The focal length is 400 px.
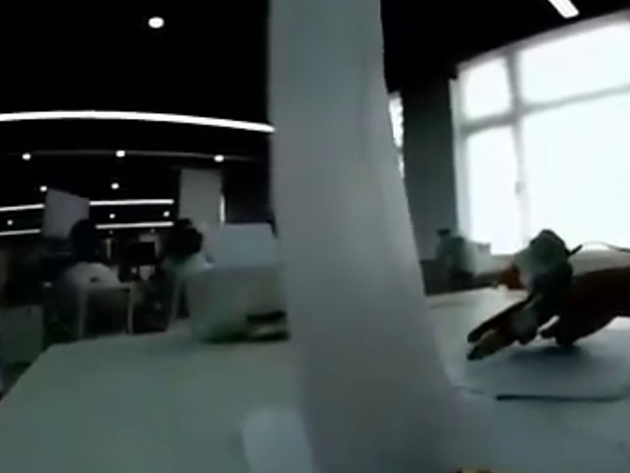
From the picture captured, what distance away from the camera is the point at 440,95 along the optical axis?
3.328 meters

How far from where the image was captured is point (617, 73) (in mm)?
1954

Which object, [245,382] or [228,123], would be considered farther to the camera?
[228,123]

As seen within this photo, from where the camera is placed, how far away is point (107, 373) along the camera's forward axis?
1.687ft

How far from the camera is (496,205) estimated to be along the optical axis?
2824 mm

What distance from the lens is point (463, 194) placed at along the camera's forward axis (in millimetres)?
3094

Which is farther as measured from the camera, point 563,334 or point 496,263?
point 496,263

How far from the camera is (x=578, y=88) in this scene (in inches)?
87.74

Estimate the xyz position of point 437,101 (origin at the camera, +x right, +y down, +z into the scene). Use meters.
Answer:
(1.049, -1.273, 3.371)

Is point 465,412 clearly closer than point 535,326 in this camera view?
Yes

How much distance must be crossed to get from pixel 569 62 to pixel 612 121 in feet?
2.050

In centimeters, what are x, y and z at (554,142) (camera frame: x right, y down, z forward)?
(166.2, -73.9, 240.4)

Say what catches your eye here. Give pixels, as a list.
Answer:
- sheet (353, 324)

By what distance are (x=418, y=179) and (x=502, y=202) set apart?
2.982ft

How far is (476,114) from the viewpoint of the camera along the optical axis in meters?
3.048

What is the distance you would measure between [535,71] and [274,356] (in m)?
3.003

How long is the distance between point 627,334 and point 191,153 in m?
5.631

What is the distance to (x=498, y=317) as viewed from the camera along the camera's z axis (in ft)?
1.579
